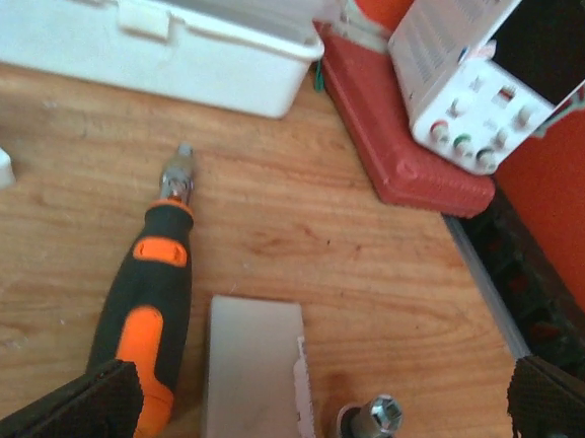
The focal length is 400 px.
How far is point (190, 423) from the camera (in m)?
0.174
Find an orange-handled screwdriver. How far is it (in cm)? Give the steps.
Location: (143, 324)
Edge pixels: (113, 282), (189, 298)
Size in pixels = √((189 − 113)² + (298 − 282)²) = 78 px
Real size ≈ 3.3 cm
Distance = focal length × real size / size in pixels = 400 × 3.3 / 78 = 16.9 cm
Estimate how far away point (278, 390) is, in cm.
17.9
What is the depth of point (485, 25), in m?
0.275
